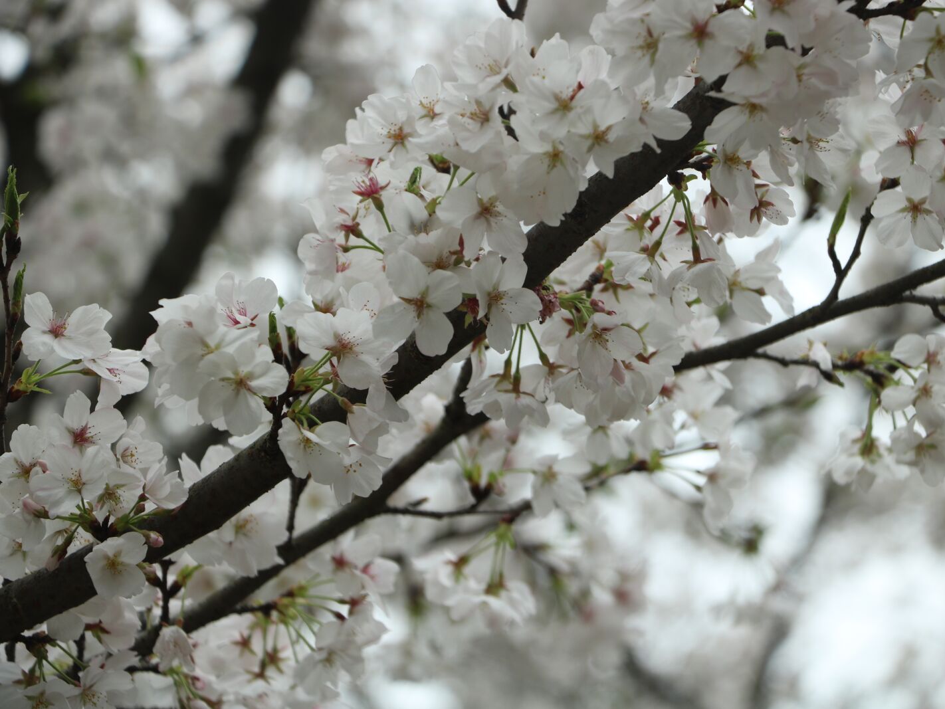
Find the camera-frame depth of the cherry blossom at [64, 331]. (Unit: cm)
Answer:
43.0 cm
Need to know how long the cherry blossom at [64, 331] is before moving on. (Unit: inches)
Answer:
1.2 in
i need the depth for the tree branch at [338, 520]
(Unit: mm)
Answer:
518 mm
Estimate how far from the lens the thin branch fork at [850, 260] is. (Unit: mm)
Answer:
468 mm
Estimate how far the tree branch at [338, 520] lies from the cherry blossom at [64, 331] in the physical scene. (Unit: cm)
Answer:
14.5 cm
